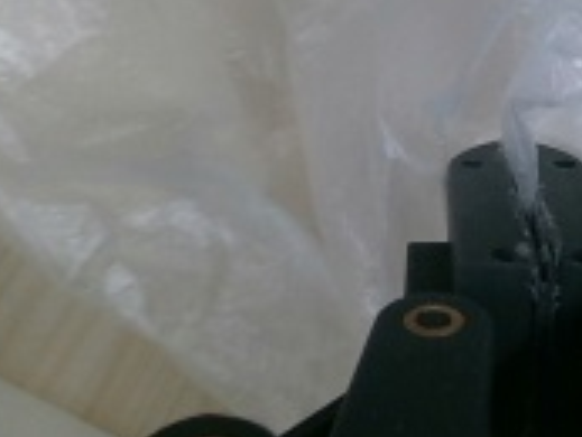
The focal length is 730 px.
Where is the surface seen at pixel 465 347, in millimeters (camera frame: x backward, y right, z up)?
(-68, 16, -12)

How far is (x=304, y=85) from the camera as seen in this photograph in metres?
0.150

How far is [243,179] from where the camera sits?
15.3 centimetres

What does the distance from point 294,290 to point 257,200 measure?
20mm

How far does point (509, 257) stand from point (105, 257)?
9.1cm

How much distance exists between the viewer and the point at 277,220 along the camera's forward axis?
15.0cm

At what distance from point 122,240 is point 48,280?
0.070 feet

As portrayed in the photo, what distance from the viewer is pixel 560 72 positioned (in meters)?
0.131

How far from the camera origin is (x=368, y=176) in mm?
141

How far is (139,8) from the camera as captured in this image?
0.163 m

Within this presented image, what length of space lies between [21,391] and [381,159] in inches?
3.32

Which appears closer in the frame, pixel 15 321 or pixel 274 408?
pixel 274 408

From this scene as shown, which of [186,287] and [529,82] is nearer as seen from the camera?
[529,82]

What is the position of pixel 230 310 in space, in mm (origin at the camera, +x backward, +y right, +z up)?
(-146, -11, -17)

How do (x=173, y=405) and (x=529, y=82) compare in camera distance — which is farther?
(x=173, y=405)

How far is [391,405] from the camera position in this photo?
62 millimetres

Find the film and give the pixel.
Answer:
[526, 159]

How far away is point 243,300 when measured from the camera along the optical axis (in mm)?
146
